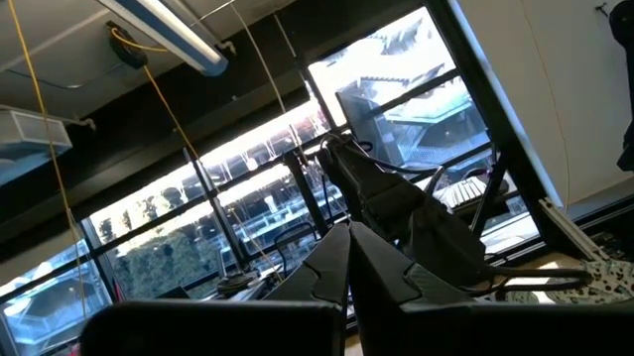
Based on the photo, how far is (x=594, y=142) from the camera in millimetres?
2383

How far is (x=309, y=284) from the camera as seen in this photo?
63 mm

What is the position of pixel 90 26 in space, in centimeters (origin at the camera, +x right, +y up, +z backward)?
(-165.6, 111.1, -235.0)

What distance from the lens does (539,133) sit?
2444 mm

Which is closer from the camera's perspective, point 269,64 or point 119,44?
point 119,44

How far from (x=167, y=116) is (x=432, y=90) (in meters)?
2.566

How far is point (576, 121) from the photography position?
2.391 meters

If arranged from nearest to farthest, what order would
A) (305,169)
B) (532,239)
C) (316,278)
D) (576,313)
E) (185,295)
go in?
(576,313) → (316,278) → (532,239) → (305,169) → (185,295)

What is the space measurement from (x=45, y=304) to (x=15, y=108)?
208.7 centimetres

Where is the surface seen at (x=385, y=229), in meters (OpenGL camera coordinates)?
(0.077, -0.058, -0.362)

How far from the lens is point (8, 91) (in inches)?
99.70

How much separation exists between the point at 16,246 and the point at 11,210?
412 mm

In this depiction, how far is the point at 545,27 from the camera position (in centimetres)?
241.1

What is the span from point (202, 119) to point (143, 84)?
0.706 metres

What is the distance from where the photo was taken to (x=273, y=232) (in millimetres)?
3245

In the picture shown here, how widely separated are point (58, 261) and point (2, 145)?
1405 mm

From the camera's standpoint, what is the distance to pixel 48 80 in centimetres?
260.5

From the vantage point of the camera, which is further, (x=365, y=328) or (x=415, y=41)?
(x=415, y=41)

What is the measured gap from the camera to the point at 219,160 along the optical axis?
10.803 ft

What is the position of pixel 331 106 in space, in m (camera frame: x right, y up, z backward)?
(0.146, 0.702, -3.163)

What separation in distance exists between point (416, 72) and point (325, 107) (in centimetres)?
92.8

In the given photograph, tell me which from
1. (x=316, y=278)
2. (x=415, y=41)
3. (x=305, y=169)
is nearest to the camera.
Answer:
(x=316, y=278)
